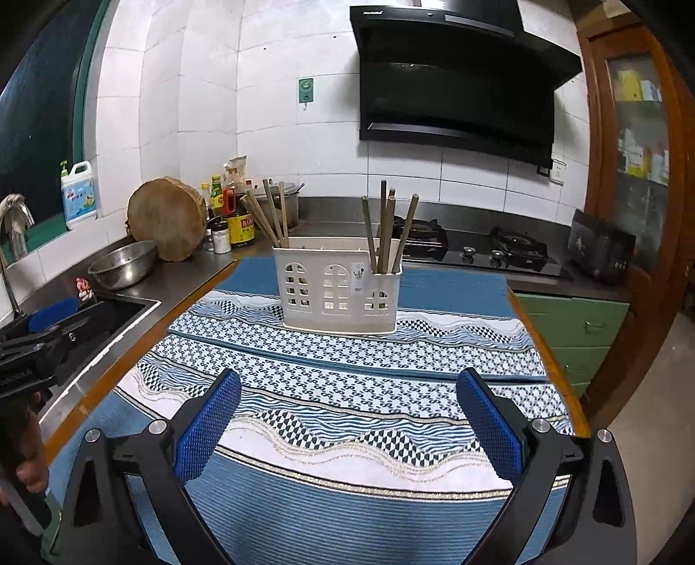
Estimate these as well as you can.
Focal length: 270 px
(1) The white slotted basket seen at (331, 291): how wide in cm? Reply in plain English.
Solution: Width-wise, the white slotted basket seen at (331, 291) comes in at 18.7 cm.
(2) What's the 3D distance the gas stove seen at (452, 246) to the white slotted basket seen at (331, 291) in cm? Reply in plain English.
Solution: Straight-line distance, the gas stove seen at (452, 246) to the white slotted basket seen at (331, 291): 69.7 cm.
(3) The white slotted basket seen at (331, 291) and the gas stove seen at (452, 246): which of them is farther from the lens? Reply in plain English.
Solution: Between the white slotted basket seen at (331, 291) and the gas stove seen at (452, 246), the object deeper in the scene is the gas stove.
